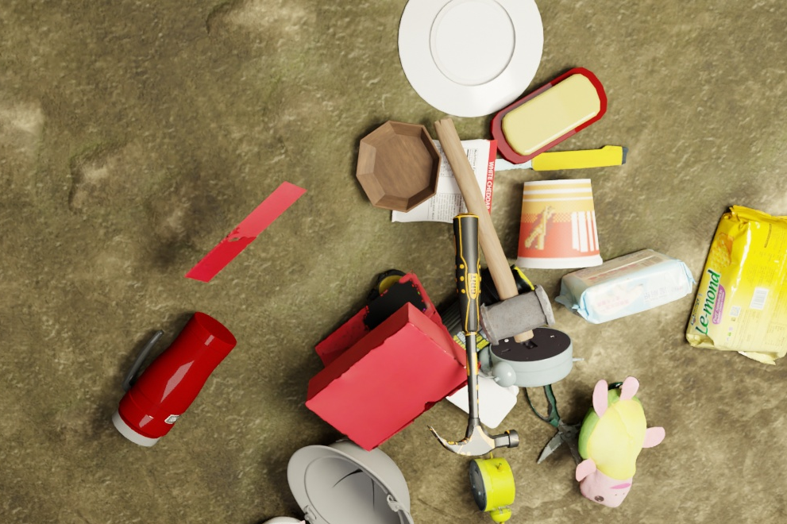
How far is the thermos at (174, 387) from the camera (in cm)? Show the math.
Opposite edges: (212, 317), (122, 435)
True size across the line of sight ≈ 21.9 cm
Size in the image = √((212 - 122)² + (435 - 317)²) = 148 px
Focal length ≈ 730 px
Depth = focal length × true size / size in the image = 730 × 21.9 / 148 = 108.0 cm
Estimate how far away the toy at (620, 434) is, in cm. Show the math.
Opposite edges: (636, 377), (594, 502)
True size across the line of sight ≈ 20.9 cm
Size in the image = √((636 - 594)² + (502 - 377)²) = 132 px
Depth = focal length × true size / size in the image = 730 × 20.9 / 132 = 115.6 cm
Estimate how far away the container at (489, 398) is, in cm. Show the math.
Opposite edges: (455, 391), (501, 422)
True size across the line of sight ≈ 8.7 cm
Size in the image = √((501 - 455)² + (422 - 391)²) = 55 px
Depth = focal length × true size / size in the image = 730 × 8.7 / 55 = 115.5 cm
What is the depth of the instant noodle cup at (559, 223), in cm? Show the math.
Opposite edges: (557, 179), (557, 269)
True size across the line of sight ≈ 13.1 cm
Size in the image = 269 - 179 = 90 px
Depth = focal length × true size / size in the image = 730 × 13.1 / 90 = 106.3 cm
